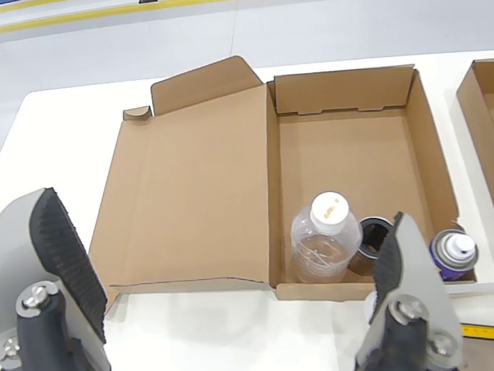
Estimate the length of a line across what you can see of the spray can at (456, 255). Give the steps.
Actual span: about 4.7 cm
Endpoints: (444, 230), (465, 274)
Span in the image = sqrt((465 - 444)^2 + (274 - 230)^2) = 49 px
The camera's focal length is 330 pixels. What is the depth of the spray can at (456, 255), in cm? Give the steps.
Distance from the camera = focal length * actual span / span in the image = 330 * 4.7 / 49 = 31.7 cm
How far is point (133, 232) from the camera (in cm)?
47.9
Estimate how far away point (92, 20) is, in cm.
224.6
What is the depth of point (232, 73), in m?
0.502
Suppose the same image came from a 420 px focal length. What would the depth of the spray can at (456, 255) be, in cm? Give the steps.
Distance from the camera = focal length * actual span / span in the image = 420 * 4.7 / 49 = 40.3 cm
